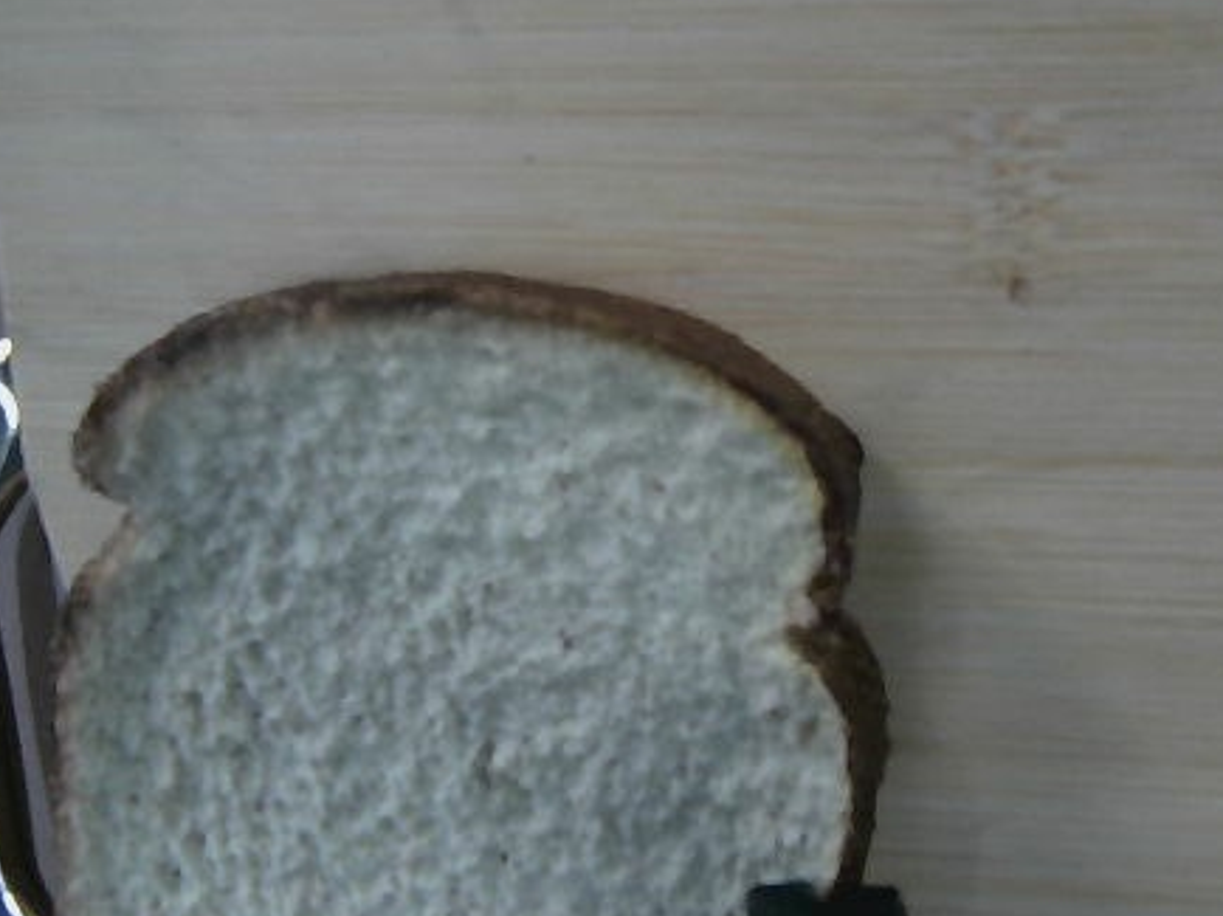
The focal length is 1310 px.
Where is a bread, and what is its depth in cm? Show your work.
Location: (469, 672)
Endpoints: (59, 739), (881, 695)
Size in the image = sqrt((881 - 59)^2 + (739 - 695)^2) = 823 px
True size ≈ 9.8 cm
Distance from the camera = focal length * true size / size in the image = 1310 * 9.8 / 823 = 15.6 cm
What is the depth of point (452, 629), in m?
0.149
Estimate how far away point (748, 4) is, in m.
0.142
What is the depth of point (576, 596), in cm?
14.5
